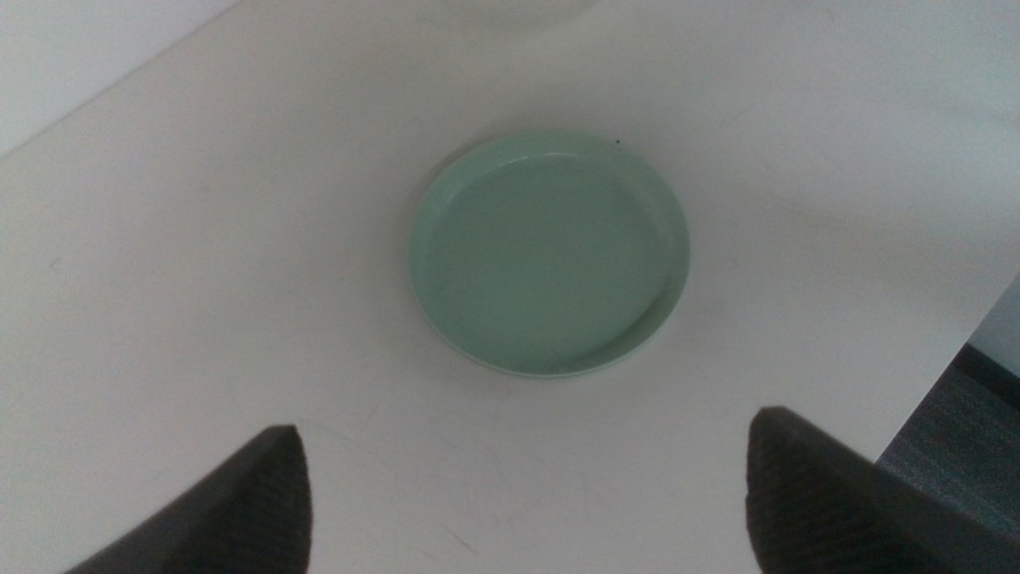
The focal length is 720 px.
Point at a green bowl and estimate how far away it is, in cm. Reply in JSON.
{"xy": [552, 254], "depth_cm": 50.6}
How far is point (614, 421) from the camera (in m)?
0.446
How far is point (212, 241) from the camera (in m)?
0.536
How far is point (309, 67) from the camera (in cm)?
62.3
